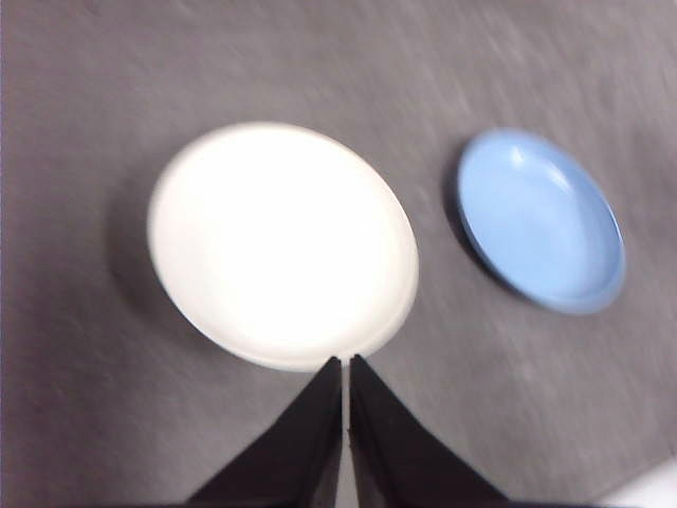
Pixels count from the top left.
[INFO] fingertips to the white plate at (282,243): 26.1 centimetres
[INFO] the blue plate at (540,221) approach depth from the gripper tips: 37.9 centimetres
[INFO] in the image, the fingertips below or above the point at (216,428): above
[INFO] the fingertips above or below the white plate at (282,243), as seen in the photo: below
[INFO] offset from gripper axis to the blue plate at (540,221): 20.1 centimetres to the right / 7.3 centimetres down
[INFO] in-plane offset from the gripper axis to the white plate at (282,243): 5.1 centimetres to the left / 5.3 centimetres down
